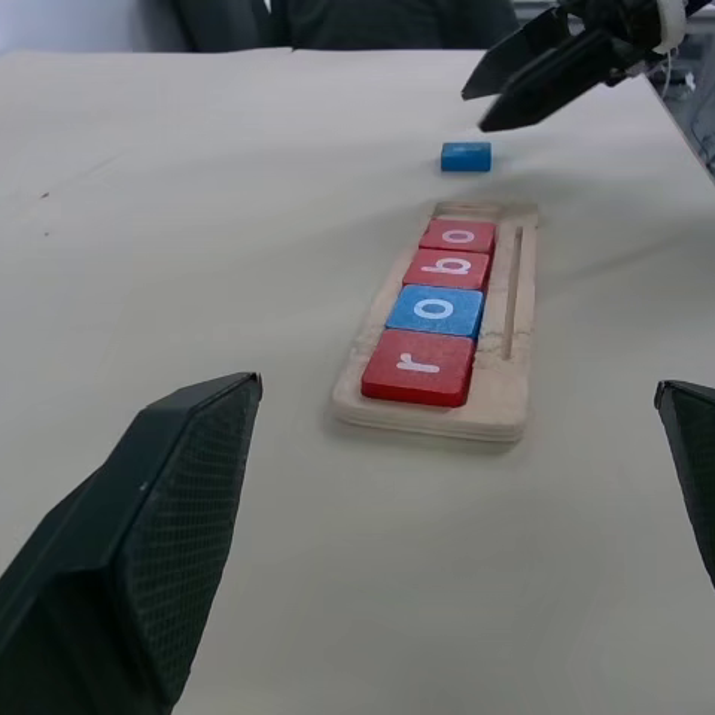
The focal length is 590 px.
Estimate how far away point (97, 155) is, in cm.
40.2
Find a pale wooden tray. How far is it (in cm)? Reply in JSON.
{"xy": [493, 416], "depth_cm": 16.8}
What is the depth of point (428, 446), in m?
0.175
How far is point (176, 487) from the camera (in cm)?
6.7
